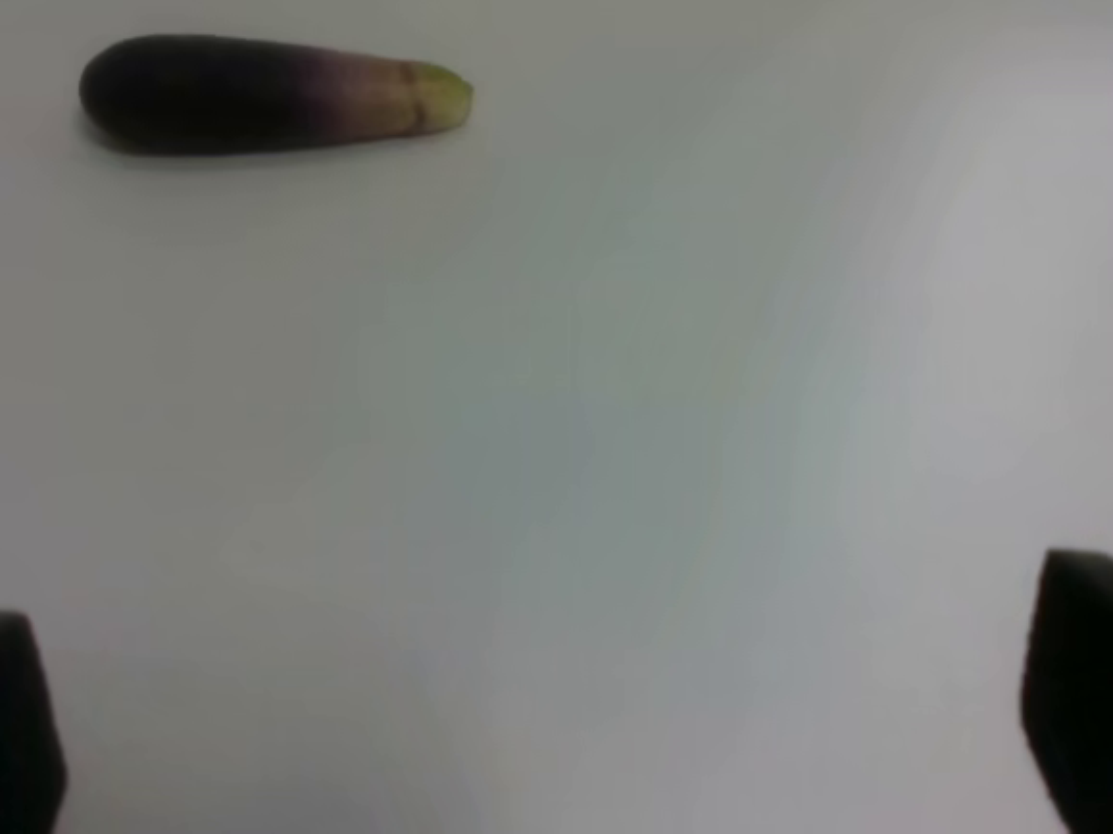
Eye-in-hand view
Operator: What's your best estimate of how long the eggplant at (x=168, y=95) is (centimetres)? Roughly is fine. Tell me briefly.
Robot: That's around 15 cm.
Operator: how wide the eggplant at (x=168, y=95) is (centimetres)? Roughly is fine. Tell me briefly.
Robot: roughly 4 cm
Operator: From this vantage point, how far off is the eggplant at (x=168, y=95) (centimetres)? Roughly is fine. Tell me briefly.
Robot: Looks like 47 cm.
